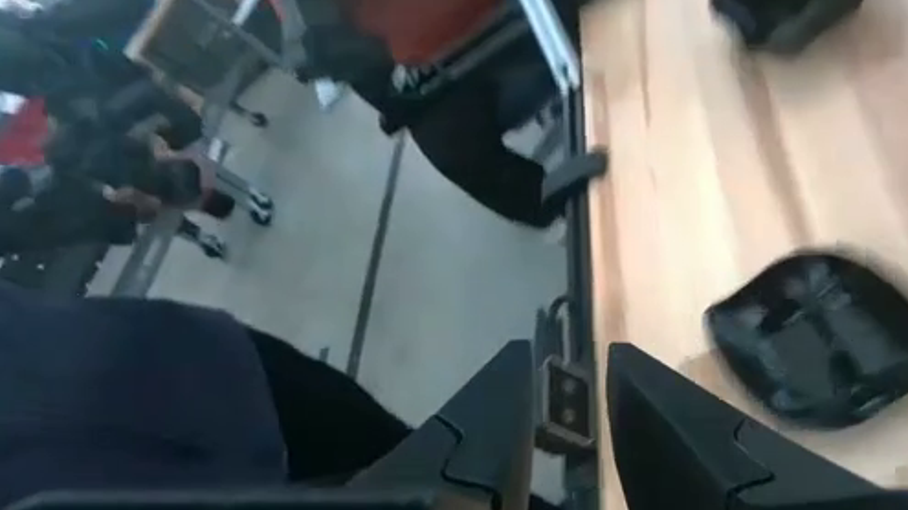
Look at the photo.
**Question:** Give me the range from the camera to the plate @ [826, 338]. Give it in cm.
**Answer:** 28.3

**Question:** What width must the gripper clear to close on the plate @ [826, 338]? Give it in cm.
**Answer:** 8.6

